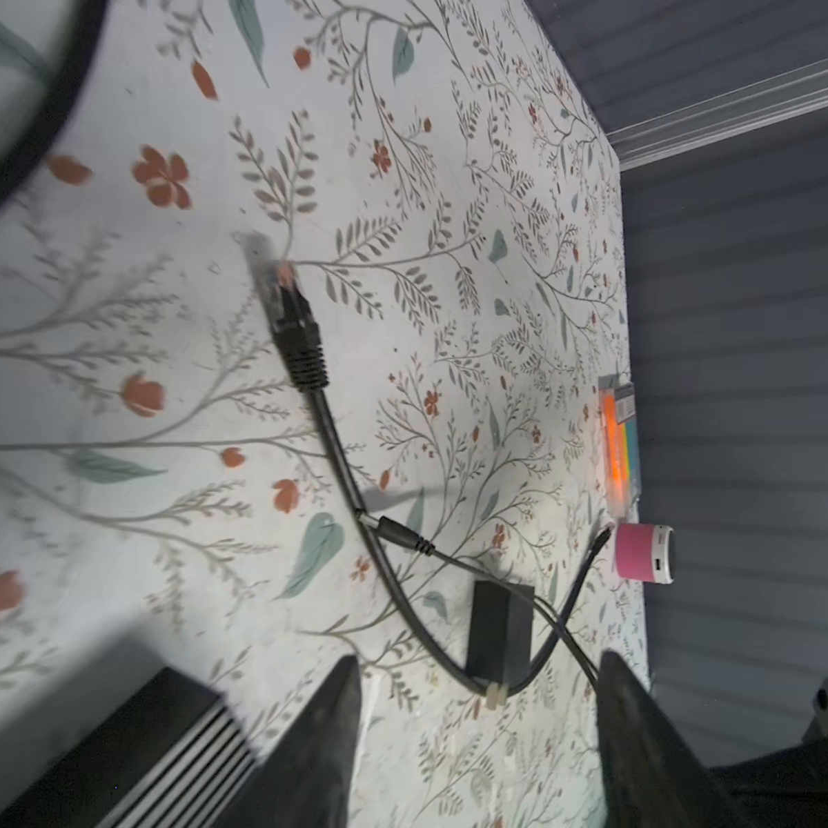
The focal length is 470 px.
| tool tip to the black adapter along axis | 124mm. |
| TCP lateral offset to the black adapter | 16mm right. |
